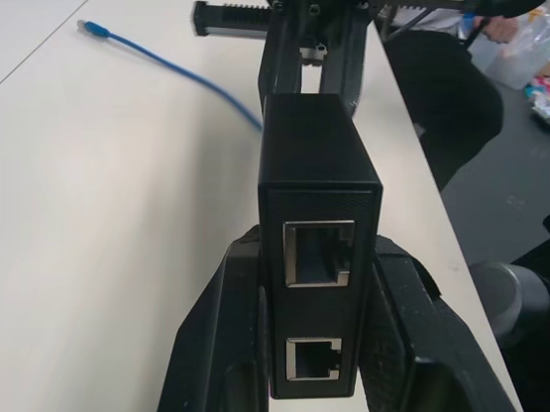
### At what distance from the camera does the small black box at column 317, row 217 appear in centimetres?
6.7 centimetres

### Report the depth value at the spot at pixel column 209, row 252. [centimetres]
24.8 centimetres

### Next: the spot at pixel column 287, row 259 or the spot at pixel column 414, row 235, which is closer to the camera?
the spot at pixel column 287, row 259

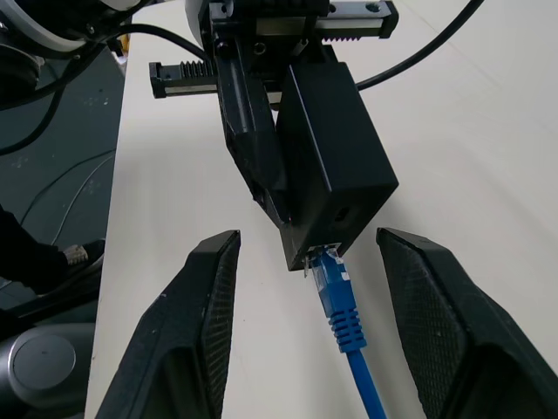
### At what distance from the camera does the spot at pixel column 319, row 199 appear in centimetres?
9.2 centimetres

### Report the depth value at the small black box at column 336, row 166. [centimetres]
8.9 centimetres

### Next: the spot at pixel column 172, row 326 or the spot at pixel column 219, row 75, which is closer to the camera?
the spot at pixel column 172, row 326

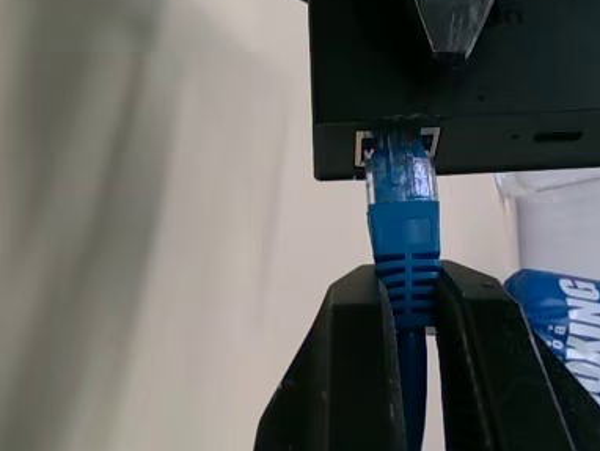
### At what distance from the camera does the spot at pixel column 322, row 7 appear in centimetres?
10.6 centimetres

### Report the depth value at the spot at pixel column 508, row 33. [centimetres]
10.3 centimetres

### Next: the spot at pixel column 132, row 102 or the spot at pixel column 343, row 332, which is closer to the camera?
the spot at pixel column 343, row 332

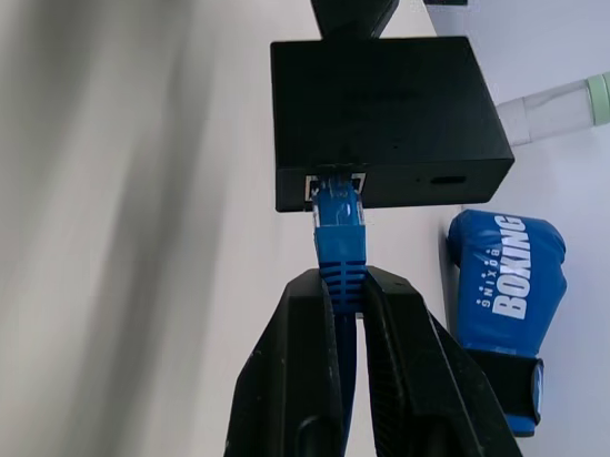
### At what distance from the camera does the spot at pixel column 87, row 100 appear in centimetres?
16.6 centimetres

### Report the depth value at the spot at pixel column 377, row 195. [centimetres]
10.9 centimetres

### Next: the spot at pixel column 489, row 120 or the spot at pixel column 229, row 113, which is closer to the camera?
the spot at pixel column 489, row 120

